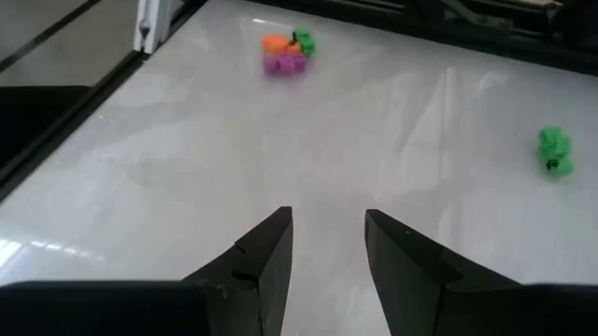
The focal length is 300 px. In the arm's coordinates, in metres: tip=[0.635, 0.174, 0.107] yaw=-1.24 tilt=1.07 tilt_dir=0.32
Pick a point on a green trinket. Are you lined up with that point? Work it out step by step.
Green trinket: pixel (553, 150)
Where the gripper would land, going straight down: (320, 286)
Gap right in the image ≈ 0.160 m
Gap up in the image ≈ 0.087 m
Image right, in the arm's axes = (cos(yaw), sin(yaw)) = (cos(-1.24), sin(-1.24)) = (0.325, -0.946)
Image up, in the arm's axes = (-sin(yaw), cos(yaw)) = (0.946, 0.325)
Move = gap right × image right + gap up × image up = 0.160 × (0.325, -0.946) + 0.087 × (0.946, 0.325) = (0.134, -0.123) m
Target = tip + move = (0.635, 0.174) + (0.134, -0.123) = (0.769, 0.051) m
Distance to move = √(0.134² + (-0.123)²) = 0.182 m
Lined up (within 0.02 m)? 0.182 ≥ 0.02, so no
